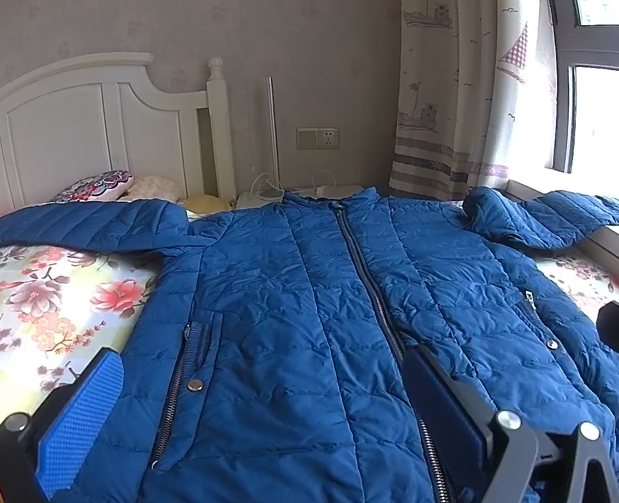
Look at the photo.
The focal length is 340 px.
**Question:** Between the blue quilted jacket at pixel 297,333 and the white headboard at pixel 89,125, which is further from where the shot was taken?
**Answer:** the white headboard

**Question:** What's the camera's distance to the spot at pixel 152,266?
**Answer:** 463 mm

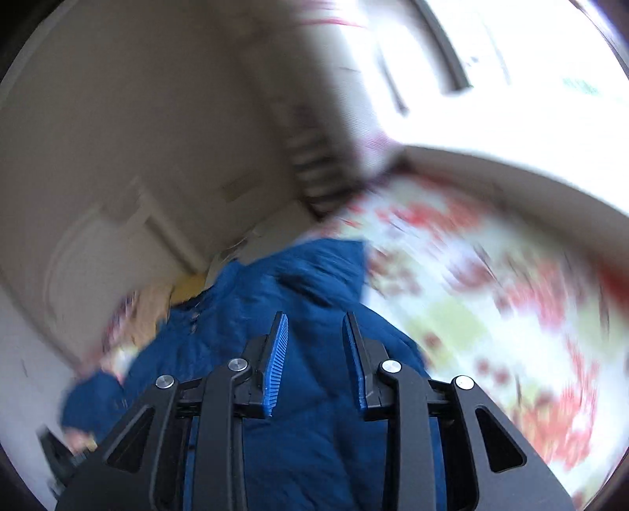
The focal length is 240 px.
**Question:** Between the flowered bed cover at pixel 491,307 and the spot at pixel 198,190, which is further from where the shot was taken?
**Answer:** the spot at pixel 198,190

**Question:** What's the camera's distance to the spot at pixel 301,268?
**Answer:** 264 mm

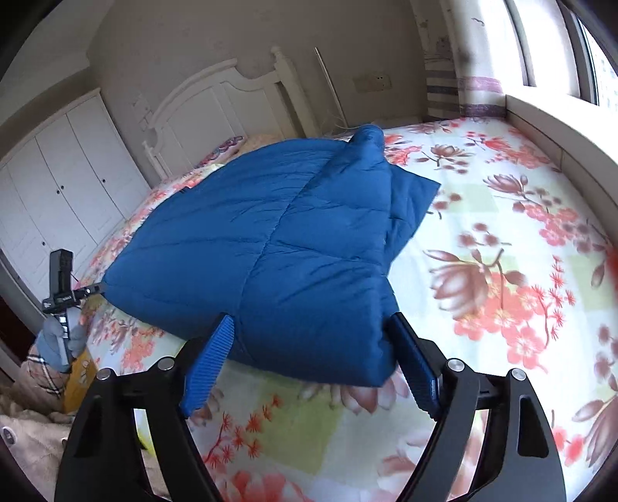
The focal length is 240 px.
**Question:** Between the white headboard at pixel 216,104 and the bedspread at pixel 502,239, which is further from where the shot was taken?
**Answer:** the white headboard

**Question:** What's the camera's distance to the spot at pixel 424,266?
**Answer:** 170 mm

